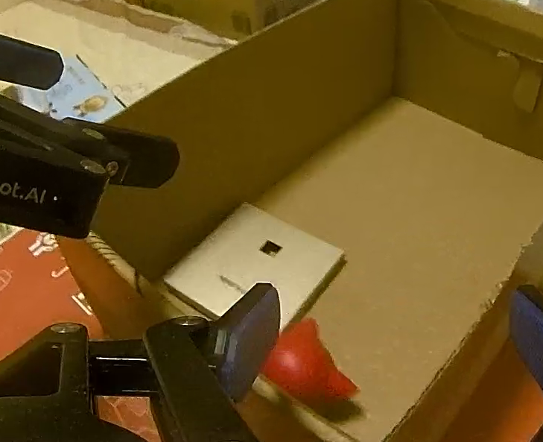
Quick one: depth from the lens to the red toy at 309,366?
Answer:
Roughly 27.1 centimetres.
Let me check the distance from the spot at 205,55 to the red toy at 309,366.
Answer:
Roughly 95.7 centimetres.
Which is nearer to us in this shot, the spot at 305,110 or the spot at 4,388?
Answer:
the spot at 4,388
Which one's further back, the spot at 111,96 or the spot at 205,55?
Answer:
It would be the spot at 205,55.
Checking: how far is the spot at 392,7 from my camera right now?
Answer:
The depth is 42.6 centimetres.
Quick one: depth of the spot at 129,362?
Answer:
Roughly 9.4 centimetres.
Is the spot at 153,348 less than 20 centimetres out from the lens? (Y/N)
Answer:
Y.
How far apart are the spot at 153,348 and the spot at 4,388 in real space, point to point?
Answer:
Looks like 2.8 centimetres.
